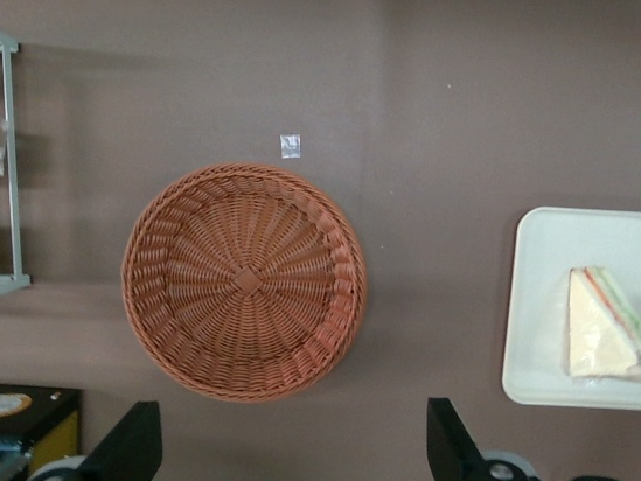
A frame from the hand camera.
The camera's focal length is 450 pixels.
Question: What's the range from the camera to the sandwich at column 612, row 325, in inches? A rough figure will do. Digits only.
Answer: 23

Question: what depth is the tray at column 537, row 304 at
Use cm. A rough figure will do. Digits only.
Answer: 60

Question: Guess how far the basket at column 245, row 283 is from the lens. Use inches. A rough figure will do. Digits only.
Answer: 23

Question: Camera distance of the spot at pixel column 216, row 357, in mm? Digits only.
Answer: 593

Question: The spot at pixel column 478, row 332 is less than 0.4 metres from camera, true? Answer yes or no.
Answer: No

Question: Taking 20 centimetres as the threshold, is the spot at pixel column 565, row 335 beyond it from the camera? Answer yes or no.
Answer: Yes

